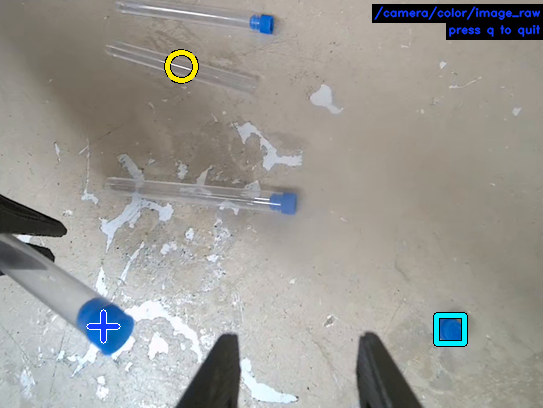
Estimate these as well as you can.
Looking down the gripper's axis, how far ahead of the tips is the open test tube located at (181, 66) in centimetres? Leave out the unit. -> 27.0
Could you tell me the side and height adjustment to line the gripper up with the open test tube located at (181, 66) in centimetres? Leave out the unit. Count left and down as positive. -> 10.9, -0.2
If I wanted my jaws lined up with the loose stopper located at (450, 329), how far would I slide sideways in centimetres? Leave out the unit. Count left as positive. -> -10.6
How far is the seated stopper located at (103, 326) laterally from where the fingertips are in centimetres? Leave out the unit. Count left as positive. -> 8.0
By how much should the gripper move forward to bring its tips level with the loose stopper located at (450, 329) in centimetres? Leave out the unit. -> 10.8
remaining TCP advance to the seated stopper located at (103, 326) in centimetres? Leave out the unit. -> 3.9
